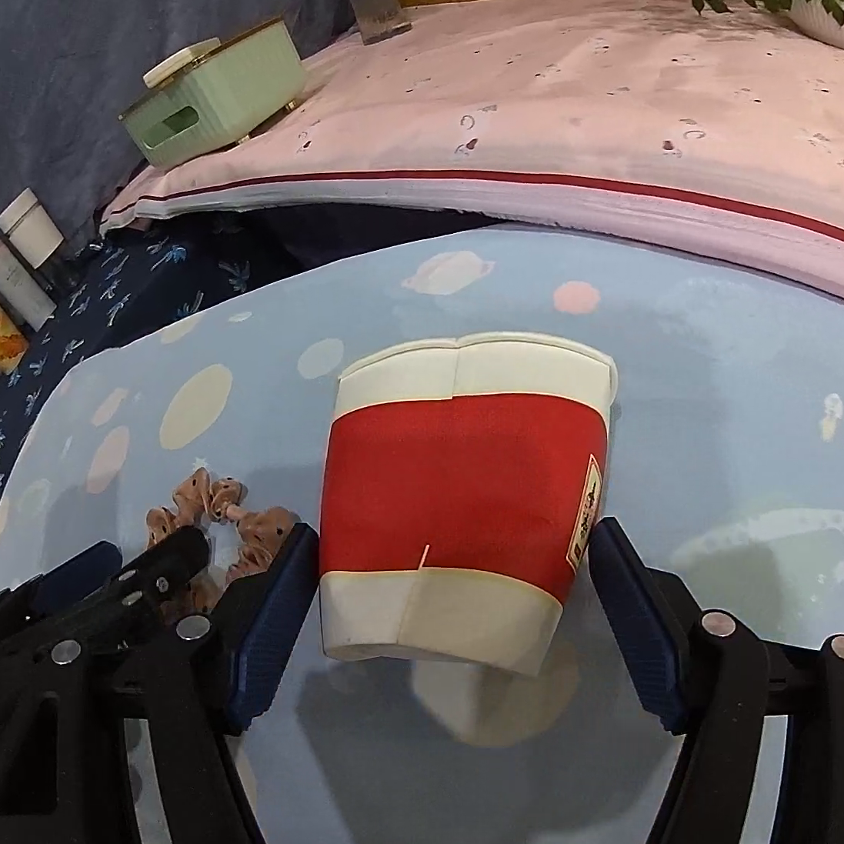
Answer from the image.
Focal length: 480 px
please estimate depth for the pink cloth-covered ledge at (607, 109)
Around 19.6 centimetres.
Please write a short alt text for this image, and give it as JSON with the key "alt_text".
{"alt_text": "Gripper jaws on either side of a red and white paper cup on a light blue patterned cloth"}
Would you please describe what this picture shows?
A black gripper with dark blue pads is positioned around a red and white paper cup on a light blue patterned cloth, with a scrunchie nearby and a pink cloth-covered surface behind.
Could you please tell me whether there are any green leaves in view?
Yes, some green leaves are visible in the top right corner.
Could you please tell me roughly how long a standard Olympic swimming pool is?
A standard Olympic swimming pool is 50 metres long.
